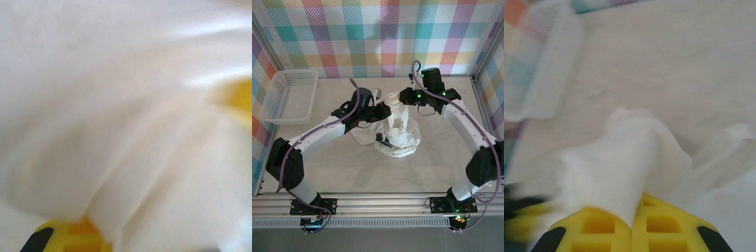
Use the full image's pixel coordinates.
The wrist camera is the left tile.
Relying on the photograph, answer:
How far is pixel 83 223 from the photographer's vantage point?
7.3 centimetres

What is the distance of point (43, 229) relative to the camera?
0.212ft

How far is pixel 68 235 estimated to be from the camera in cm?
6.2

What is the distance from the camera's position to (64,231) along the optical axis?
0.064 meters
